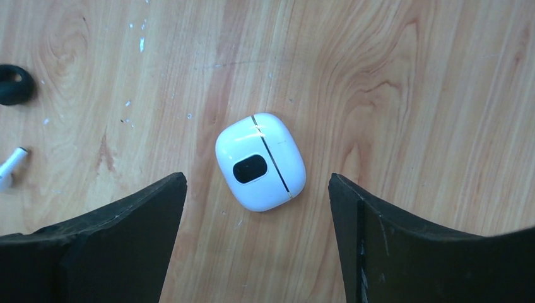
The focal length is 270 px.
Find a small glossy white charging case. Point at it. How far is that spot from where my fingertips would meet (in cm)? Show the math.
Where the fingertips would meet: pixel (253, 182), depth ≈ 14.9 cm
Small glossy white charging case: pixel (257, 151), depth ≈ 14.7 cm
Forward = object depth - fingertip depth = 14.7 - 14.9 = -0.2 cm
Right of the fingertips ≈ 0.2 cm
Down from the fingertips ≈ -1.7 cm
Distance = √(forward² + right² + down²) = √((-0.2)² + 0.2² + (-1.7)²) = 1.7 cm
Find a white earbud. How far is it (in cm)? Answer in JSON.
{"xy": [19, 154], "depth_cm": 16.9}
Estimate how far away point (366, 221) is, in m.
0.092
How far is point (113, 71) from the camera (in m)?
0.170
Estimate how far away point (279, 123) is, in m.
0.153
